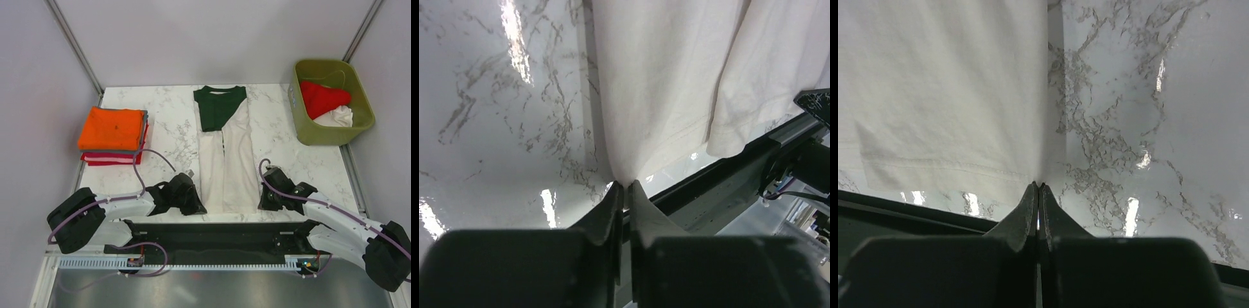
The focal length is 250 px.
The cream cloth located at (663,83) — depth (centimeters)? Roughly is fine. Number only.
13
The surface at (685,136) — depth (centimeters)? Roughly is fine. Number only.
17
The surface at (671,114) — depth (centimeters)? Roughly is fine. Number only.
15
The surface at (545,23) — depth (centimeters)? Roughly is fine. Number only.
8
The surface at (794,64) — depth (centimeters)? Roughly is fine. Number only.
21
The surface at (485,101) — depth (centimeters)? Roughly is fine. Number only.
9
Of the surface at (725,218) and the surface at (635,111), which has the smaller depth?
surface at (635,111)
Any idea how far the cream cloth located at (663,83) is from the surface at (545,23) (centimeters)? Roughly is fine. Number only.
6
